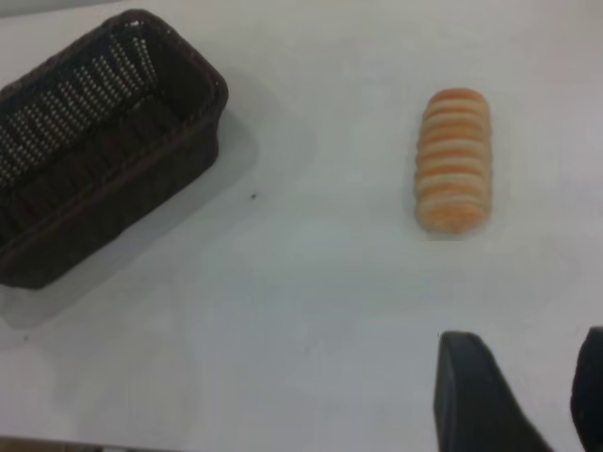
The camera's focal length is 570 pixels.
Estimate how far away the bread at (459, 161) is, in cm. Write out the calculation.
Physical size ≈ 6.2 cm
Edge pixels: (416, 161), (491, 161)
Apparent size = 491 - 416 = 75 px
Distance = focal length · physical size / apparent size = 570 · 6.2 / 75 = 47.1 cm
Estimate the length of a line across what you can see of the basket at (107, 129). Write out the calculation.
Physical size ≈ 16.4 cm
Edge pixels: (34, 70), (137, 218)
Apparent size = √((137 - 34)² + (218 - 70)²) = 180 px
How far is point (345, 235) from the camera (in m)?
0.51
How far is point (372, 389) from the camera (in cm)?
43.8
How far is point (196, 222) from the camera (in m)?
0.56
